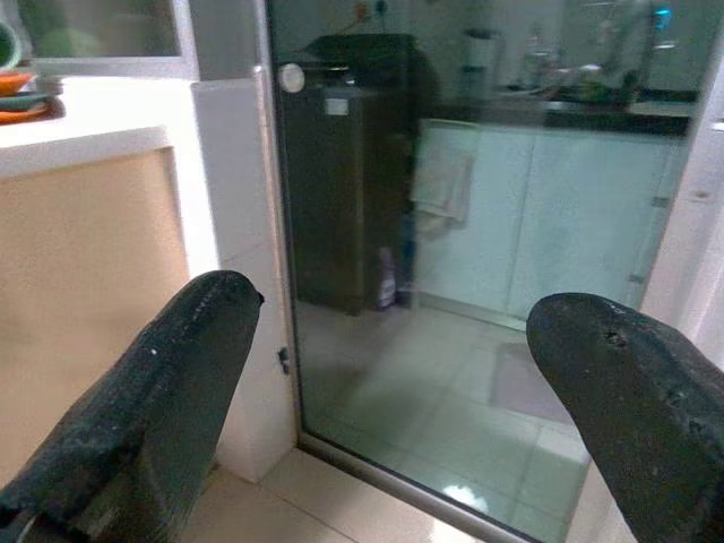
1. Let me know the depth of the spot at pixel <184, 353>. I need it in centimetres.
7
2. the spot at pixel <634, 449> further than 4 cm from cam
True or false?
True.
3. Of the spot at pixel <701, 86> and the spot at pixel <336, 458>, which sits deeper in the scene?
spot at pixel <336, 458>
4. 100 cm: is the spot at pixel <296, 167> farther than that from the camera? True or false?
False.
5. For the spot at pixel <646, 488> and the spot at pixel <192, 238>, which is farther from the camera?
spot at pixel <192, 238>
